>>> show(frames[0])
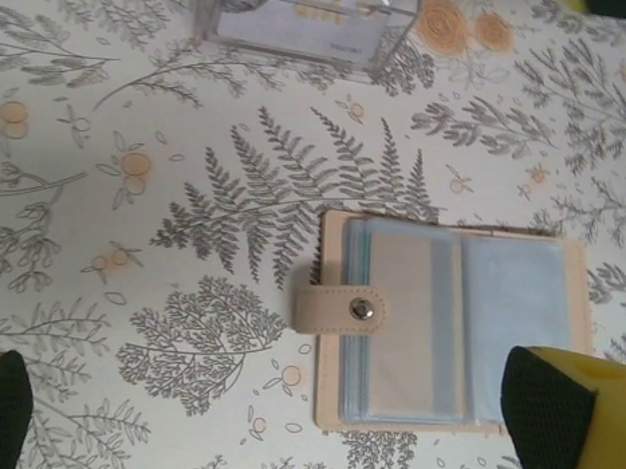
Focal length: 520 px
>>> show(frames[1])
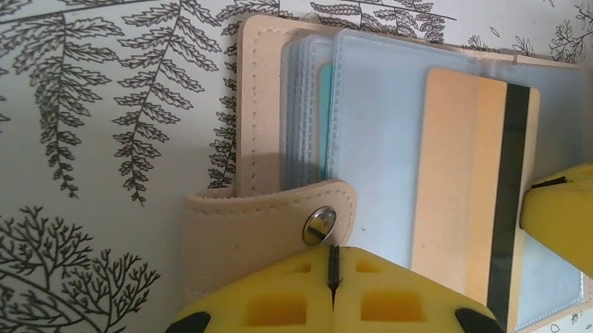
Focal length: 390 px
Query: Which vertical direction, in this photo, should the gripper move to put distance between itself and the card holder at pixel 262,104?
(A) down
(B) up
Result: A
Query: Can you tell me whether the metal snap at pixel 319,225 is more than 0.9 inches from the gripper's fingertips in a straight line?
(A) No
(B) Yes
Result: A
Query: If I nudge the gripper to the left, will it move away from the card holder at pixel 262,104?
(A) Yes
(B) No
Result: B
